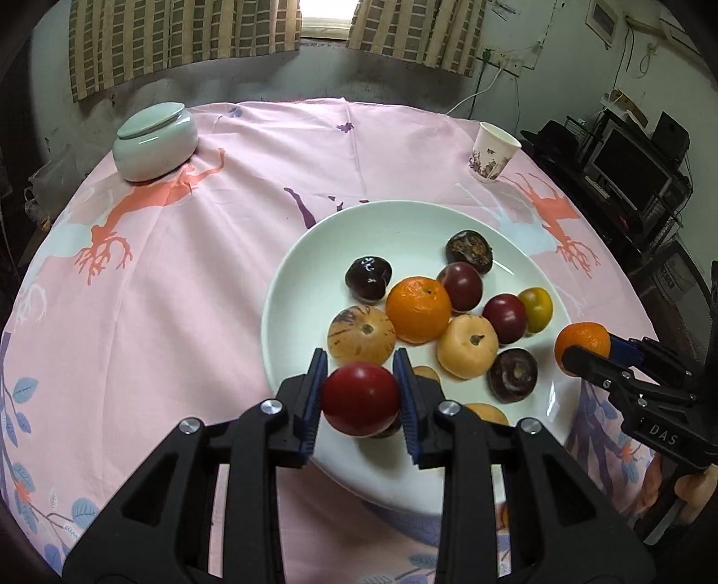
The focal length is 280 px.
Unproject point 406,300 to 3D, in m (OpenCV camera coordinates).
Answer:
(0.031, 0.010, 0.177)

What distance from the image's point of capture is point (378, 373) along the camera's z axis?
0.330 feet

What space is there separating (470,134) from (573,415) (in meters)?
0.549

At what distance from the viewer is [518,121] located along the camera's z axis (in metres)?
0.978

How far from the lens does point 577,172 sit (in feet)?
2.693

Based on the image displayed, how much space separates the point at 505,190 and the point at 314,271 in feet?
1.119

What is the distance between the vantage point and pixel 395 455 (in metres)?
0.145

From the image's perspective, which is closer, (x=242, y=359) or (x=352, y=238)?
(x=242, y=359)

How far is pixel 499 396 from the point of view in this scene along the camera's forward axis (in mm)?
171

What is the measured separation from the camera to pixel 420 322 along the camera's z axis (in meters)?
0.176

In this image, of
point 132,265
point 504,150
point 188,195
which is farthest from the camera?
point 504,150

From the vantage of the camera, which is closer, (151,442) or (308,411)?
(308,411)

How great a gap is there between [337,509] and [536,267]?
26.5cm

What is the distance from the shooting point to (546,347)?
0.660ft

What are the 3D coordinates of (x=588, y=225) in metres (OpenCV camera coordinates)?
(0.428, -0.111, 0.370)

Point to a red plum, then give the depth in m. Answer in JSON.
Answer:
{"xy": [360, 399], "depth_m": 0.092}

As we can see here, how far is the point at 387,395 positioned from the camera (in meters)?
0.095

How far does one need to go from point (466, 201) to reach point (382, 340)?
0.259m
